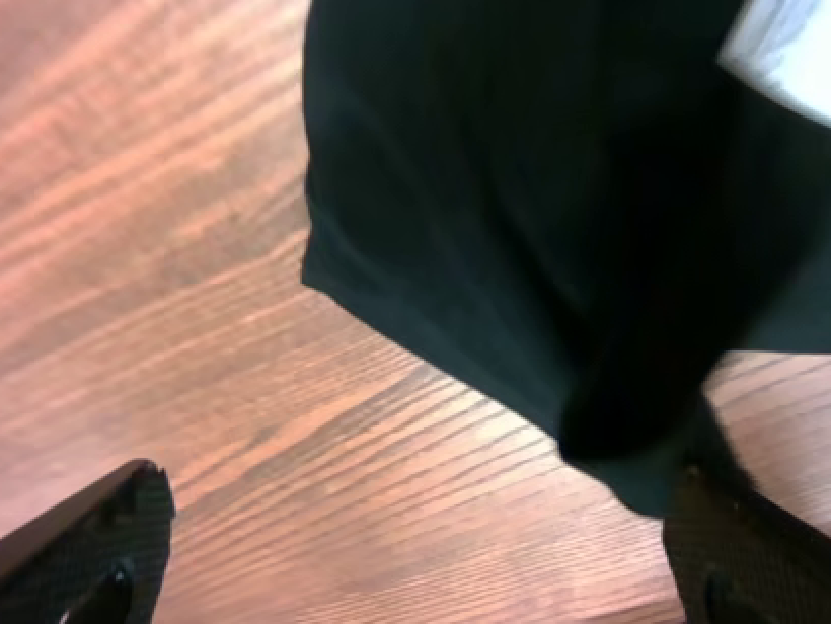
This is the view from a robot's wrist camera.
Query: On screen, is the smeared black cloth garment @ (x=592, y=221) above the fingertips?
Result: Yep.
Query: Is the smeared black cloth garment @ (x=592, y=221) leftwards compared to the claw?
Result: Nope.
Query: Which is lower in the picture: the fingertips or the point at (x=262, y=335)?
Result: In the picture, the fingertips appear lower than the point at (x=262, y=335).
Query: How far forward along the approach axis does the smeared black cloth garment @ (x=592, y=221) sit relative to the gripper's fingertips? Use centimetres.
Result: Around 12.9 cm forward.
